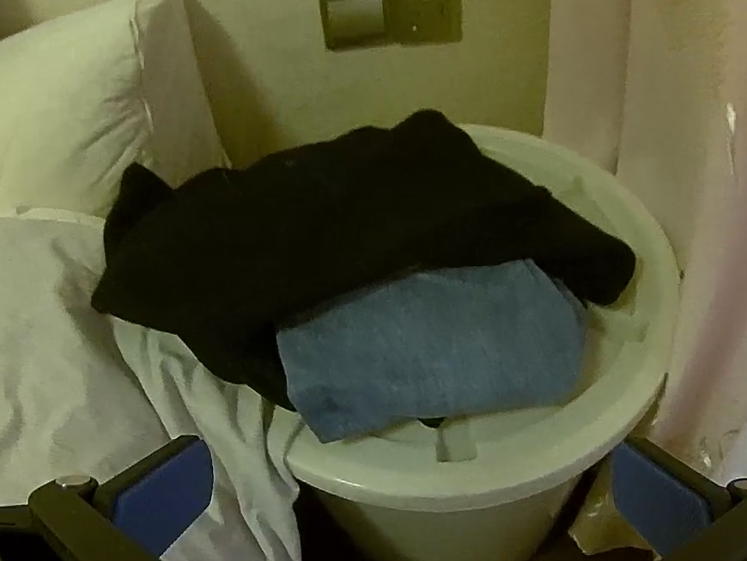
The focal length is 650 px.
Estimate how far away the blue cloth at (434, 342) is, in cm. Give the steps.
Actual span ≈ 11.6 cm
Endpoints: (422, 272), (448, 417)
Span in pixels = √((448 − 422)² + (417 − 272)²) = 147 px
Distance from the camera = focal length × actual span / span in pixels = 650 × 11.6 / 147 = 51.3 cm
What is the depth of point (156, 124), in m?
0.64
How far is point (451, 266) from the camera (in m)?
0.52
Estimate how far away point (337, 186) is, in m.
0.56
